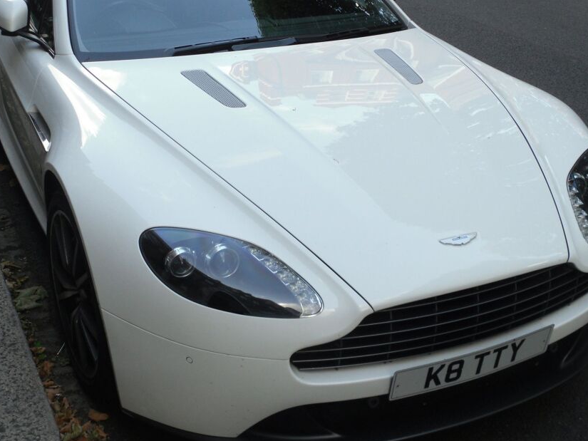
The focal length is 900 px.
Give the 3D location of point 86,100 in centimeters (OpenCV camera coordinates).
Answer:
(-78, -45, 339)

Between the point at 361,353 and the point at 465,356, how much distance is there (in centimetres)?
32

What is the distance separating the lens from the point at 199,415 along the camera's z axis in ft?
8.74

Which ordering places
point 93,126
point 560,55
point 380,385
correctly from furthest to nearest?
1. point 560,55
2. point 93,126
3. point 380,385

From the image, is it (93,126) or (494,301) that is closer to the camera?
(494,301)

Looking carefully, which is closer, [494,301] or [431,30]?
[494,301]

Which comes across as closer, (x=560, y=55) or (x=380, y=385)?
(x=380, y=385)

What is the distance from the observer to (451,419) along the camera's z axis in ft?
8.98

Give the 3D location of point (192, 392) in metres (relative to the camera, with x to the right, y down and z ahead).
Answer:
(-0.29, 0.50, 2.64)

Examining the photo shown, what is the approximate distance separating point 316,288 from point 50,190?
1.26 meters

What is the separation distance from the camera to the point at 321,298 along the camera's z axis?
2518 millimetres

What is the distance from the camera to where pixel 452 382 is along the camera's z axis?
2.68 metres

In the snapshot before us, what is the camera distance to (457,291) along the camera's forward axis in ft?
8.54

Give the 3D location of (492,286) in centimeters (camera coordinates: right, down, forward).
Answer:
(58, 19, 267)

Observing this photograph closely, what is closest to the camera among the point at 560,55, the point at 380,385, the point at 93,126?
the point at 380,385

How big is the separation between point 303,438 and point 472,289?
25.6 inches

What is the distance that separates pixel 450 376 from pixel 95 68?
1.88 meters

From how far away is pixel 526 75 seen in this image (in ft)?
24.2

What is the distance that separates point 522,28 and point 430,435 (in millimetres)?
7252

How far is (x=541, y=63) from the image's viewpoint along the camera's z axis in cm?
784

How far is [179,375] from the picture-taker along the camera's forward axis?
8.63ft

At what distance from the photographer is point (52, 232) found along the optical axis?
3269mm

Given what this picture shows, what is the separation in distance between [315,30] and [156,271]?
1.83 m
